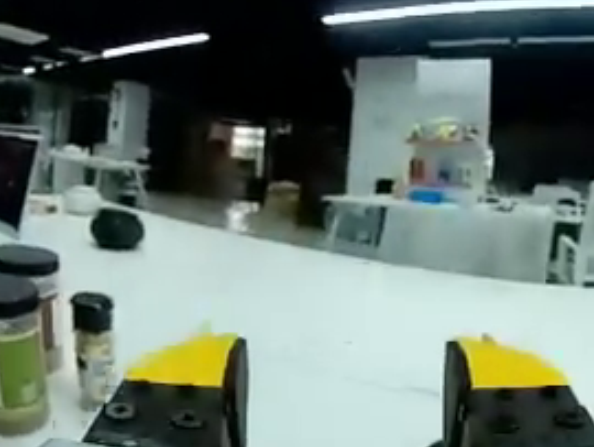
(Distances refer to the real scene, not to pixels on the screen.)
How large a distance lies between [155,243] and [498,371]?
1.158 m

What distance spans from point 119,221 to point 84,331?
0.728 meters

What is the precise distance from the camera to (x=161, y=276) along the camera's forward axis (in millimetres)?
883

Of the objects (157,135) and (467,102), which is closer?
(467,102)

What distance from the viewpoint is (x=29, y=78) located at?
521.6cm

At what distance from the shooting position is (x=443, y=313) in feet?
2.510

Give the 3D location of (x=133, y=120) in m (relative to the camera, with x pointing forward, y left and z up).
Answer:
(5.540, 2.105, 1.231)

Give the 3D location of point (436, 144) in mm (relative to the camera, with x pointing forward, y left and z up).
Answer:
(4083, -1284, 709)

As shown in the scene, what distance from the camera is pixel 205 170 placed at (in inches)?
221.92

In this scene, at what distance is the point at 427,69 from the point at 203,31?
8.556ft

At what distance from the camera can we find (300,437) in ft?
1.286

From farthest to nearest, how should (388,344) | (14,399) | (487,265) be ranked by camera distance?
(487,265), (388,344), (14,399)

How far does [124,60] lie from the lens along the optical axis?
5433mm

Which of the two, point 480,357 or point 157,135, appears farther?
point 157,135

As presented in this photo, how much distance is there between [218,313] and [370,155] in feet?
15.082

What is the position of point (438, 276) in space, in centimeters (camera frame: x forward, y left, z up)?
(105.0, -32.7, -13.2)

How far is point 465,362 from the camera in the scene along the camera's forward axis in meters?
0.101

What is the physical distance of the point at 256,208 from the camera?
5.709 m

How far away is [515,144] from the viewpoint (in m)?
4.556

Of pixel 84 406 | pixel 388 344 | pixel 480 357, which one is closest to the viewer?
pixel 480 357

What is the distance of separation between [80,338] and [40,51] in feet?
19.926

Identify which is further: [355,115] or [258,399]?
[355,115]

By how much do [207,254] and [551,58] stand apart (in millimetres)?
4801
